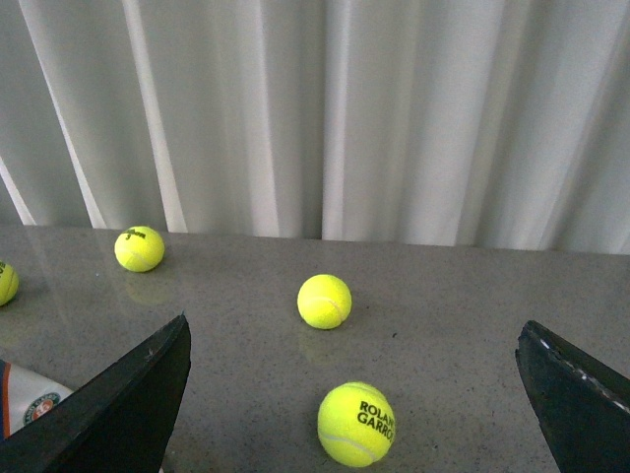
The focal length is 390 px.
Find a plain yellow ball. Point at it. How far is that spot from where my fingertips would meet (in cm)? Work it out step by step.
Where the fingertips would meet: pixel (346, 329), depth: about 10.0 cm
Plain yellow ball: pixel (139, 248), depth: about 56.6 cm
Forward = object depth - fingertip depth = 56.6 - 10.0 = 46.6 cm
Right of the fingertips: about -26.3 cm
Down from the fingertips: about -1.1 cm
Distance = sqrt(forward^2 + right^2 + down^2) = sqrt(46.6^2 + (-26.3)^2 + (-1.1)^2) = 53.5 cm
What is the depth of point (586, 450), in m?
0.078
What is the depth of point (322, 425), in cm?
33.4
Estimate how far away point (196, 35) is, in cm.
55.4
